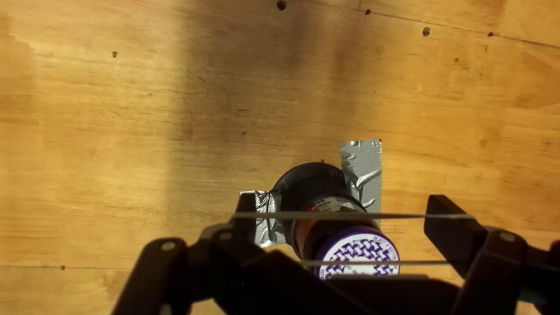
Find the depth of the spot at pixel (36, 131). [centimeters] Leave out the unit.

31.3

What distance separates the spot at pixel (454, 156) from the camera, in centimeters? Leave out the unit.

38.8

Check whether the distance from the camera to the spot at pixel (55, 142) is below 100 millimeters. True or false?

False.

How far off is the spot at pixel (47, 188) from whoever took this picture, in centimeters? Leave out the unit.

32.8

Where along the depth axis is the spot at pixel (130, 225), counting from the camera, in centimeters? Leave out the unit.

34.8

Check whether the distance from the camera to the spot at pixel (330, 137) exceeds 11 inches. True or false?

True.

